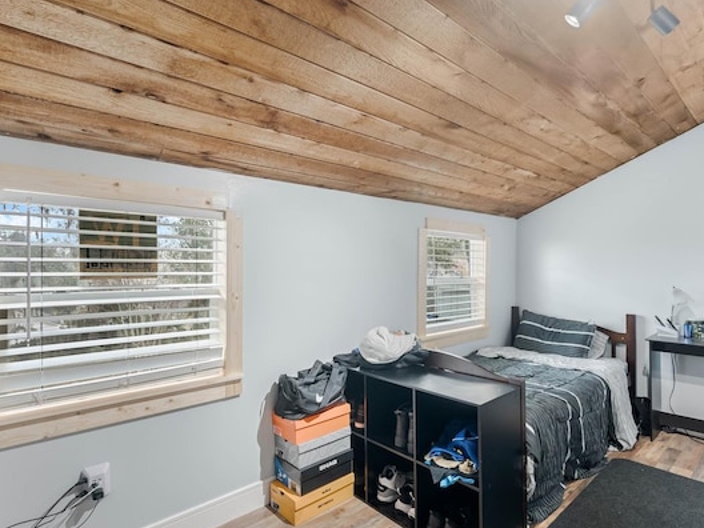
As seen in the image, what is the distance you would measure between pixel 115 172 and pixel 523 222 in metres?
3.82

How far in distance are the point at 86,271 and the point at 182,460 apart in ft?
3.46

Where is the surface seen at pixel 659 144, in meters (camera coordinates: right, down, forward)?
(2.66, -1.03, 3.39)

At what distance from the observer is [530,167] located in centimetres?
316

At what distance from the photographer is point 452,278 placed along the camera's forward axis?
3679 millimetres

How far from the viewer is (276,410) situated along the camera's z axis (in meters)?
2.40

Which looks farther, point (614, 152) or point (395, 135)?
point (614, 152)

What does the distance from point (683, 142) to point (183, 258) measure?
398 cm

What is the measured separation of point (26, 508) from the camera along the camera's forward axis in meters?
1.68

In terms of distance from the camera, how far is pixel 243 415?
230 centimetres

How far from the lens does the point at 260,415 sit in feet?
7.77

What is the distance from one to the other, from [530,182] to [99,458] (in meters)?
3.52

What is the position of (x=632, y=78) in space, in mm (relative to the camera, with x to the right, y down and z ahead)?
(1661, -1099, 2324)

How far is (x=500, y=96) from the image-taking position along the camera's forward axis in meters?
2.20

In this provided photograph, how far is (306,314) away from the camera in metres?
2.58

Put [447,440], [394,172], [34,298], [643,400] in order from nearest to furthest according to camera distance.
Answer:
[34,298]
[447,440]
[394,172]
[643,400]

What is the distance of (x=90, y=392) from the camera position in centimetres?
185

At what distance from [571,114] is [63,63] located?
2.66 m

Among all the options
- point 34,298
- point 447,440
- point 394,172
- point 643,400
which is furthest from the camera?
point 643,400

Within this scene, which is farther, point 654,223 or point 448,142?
point 654,223

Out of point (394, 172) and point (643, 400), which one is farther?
point (643, 400)

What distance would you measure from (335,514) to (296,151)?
2.04 metres

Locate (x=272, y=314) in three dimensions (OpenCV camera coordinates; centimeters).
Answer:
(-48, 30, 243)
